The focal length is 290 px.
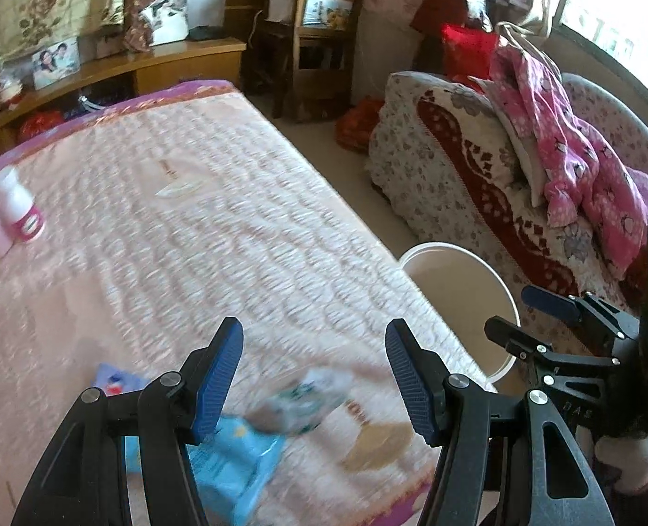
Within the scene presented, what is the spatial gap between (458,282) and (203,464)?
1.744ft

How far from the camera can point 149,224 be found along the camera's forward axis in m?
0.303

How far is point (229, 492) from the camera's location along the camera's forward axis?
14.6cm

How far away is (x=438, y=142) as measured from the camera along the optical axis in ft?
2.442

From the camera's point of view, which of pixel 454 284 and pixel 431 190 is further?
pixel 431 190

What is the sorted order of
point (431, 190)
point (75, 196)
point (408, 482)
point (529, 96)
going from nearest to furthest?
point (408, 482)
point (75, 196)
point (529, 96)
point (431, 190)

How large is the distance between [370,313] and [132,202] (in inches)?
13.00

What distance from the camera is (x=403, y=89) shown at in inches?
30.41

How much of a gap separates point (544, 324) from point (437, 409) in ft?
2.572

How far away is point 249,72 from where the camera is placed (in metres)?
1.384

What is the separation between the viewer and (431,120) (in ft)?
2.319

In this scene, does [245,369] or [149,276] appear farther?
[149,276]

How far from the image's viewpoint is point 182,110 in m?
0.482

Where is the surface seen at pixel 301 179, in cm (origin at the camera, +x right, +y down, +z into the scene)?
(-3.1, -11.9, 40.1)

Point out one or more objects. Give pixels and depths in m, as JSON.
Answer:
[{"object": "blue wrapper", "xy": [233, 464], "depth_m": 0.166}]

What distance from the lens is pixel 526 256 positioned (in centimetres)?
59.3

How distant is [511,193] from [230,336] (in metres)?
0.765

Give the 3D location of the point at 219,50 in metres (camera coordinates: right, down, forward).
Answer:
(-0.484, -0.998, 1.023)
